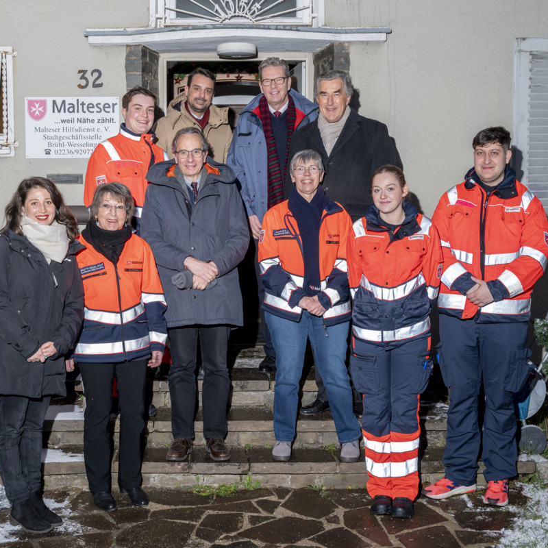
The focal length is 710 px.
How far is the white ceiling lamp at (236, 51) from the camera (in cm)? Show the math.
Endpoints: (216, 50), (257, 50)
True size ≈ 35.6 cm
Size in pixels = 257 − 216 = 41 px
Depth = focal length × true size ÷ size in pixels = 710 × 35.6 ÷ 41 = 616.5 cm
